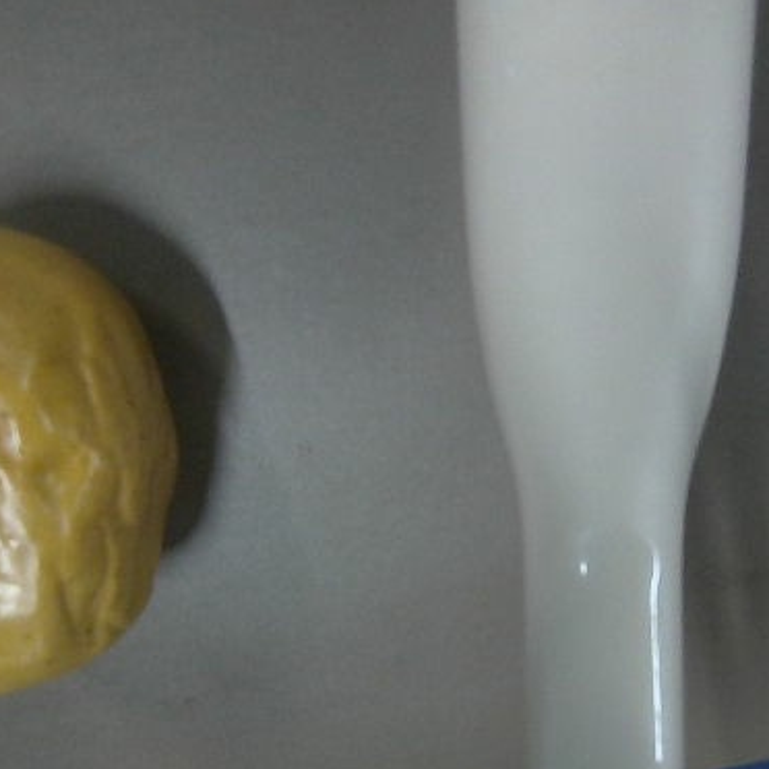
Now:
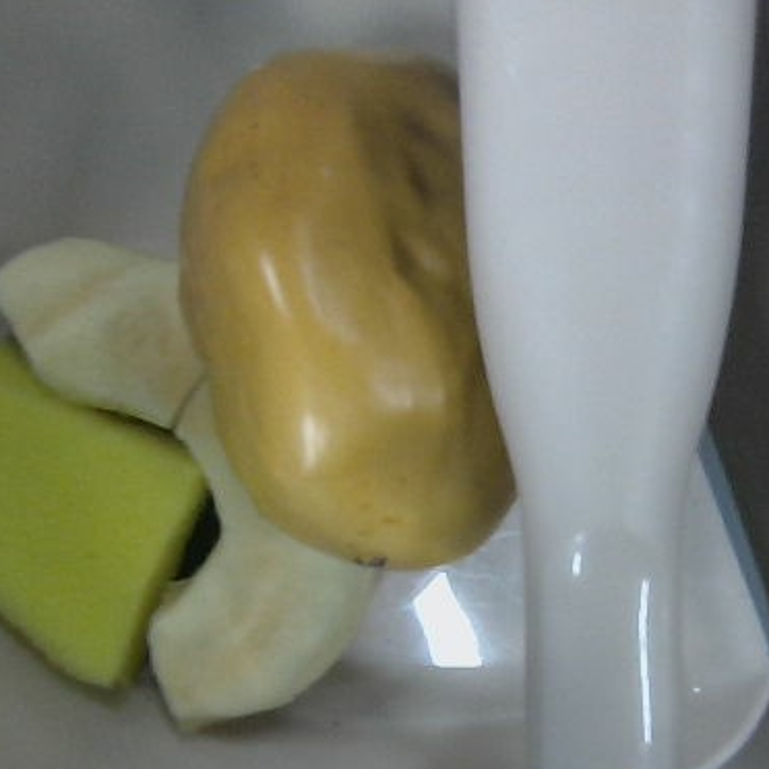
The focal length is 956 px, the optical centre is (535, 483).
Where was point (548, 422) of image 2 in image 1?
moved
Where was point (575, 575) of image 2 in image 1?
moved
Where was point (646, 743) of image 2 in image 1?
moved
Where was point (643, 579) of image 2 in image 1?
moved
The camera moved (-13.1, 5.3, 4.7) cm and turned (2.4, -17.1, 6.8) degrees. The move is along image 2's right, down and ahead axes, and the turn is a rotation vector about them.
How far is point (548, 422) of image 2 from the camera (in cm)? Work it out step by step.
Match in image 1: it moved, so can't triangulate
Depth by eye ~ 13.0 cm
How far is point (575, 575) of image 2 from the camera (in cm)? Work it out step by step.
Match in image 1: it moved, so can't triangulate
Depth by eye ~ 13.2 cm
